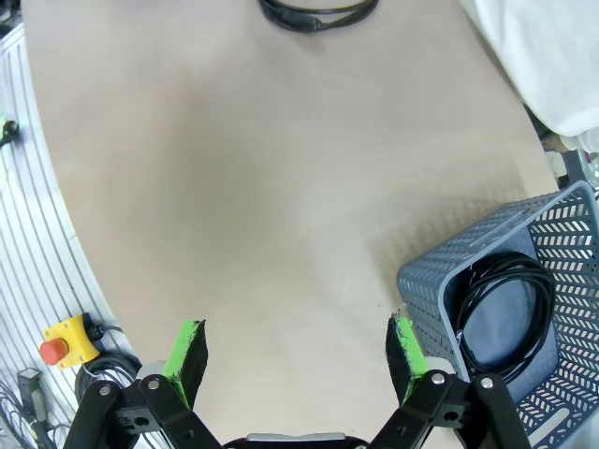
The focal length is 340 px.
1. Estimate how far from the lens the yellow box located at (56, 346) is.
0.390 m
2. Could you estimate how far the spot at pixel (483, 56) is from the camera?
0.373 m
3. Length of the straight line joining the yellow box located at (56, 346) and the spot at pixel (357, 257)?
0.448 m
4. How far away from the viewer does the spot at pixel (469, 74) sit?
0.371 m
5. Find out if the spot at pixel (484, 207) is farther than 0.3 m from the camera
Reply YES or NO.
YES
